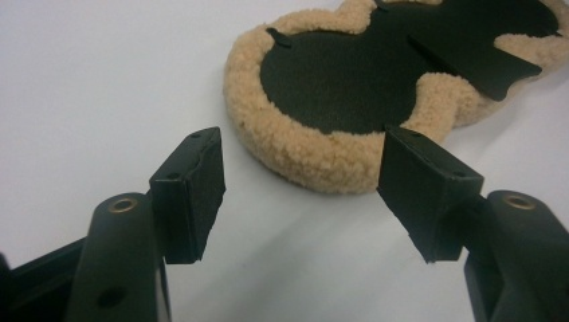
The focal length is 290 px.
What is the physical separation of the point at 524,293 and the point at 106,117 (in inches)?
7.66

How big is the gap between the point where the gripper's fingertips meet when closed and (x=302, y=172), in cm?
3.3

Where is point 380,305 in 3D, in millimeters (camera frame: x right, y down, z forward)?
(42, 63, 126)

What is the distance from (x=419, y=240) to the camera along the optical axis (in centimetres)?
8.5

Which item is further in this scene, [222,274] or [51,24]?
[51,24]

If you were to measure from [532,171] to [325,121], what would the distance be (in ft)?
0.445

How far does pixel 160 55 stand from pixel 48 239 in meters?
0.134

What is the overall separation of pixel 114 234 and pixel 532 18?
311 millimetres

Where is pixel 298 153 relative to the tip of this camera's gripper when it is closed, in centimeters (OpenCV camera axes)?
(0.2, 0.1, 2.7)

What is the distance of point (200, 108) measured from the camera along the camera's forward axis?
18.0 centimetres

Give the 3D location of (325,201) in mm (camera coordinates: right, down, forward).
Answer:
(21, 21, 152)

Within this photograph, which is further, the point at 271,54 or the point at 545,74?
the point at 545,74

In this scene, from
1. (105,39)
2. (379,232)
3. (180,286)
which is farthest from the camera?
(105,39)

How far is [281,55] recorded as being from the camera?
0.575ft

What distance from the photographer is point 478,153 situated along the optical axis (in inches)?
7.10

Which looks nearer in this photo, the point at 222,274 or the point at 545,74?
the point at 222,274

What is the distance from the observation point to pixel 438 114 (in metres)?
0.153

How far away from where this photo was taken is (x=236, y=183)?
0.153 metres

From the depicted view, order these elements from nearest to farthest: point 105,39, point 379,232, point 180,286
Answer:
point 180,286 < point 379,232 < point 105,39

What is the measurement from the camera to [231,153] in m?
0.164

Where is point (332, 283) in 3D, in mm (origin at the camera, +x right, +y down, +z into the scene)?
(21, 55, 129)

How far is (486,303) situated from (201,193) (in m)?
0.072

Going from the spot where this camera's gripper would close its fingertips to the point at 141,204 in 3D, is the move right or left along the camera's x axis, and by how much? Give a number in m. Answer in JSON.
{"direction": "left", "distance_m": 0.040}

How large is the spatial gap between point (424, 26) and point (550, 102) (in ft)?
0.363

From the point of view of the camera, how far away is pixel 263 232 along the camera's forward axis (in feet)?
0.458

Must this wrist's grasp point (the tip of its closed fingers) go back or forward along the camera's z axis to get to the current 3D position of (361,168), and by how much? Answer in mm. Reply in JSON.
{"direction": "forward", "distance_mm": 26}

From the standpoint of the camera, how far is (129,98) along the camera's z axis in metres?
0.179
